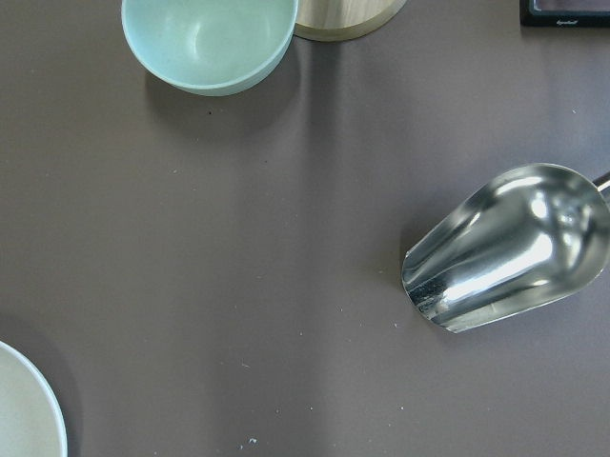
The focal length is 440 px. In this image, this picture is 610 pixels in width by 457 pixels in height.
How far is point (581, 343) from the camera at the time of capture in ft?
1.102

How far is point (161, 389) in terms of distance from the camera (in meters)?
0.354

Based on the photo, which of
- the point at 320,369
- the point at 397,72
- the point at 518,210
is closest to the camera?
the point at 518,210

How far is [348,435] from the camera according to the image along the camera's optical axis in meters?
0.340

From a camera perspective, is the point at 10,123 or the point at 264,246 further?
the point at 10,123

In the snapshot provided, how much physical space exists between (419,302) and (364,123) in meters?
0.152

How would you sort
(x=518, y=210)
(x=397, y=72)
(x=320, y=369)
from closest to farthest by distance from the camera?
(x=518, y=210) → (x=320, y=369) → (x=397, y=72)

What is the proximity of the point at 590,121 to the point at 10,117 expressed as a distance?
0.493 meters

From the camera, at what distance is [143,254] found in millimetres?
367

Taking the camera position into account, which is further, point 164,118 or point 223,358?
point 164,118

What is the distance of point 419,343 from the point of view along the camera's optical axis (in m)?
0.344

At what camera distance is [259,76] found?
0.334 metres

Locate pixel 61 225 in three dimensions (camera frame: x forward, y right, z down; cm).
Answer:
(37.5, -20.8, -0.2)

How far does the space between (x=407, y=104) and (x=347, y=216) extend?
107 mm

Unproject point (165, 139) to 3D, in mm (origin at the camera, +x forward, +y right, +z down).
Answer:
(377, -121, -75)

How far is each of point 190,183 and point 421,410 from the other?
0.260 m

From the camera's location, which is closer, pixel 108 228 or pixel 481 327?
pixel 481 327

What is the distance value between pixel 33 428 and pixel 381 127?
369 mm

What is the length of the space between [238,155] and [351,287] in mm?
144

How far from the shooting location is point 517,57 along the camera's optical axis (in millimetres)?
364

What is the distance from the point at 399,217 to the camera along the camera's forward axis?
35.6 cm

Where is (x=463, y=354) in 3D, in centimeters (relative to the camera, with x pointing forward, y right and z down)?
(34.1, 12.2, 9.9)

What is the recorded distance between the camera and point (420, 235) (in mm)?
353
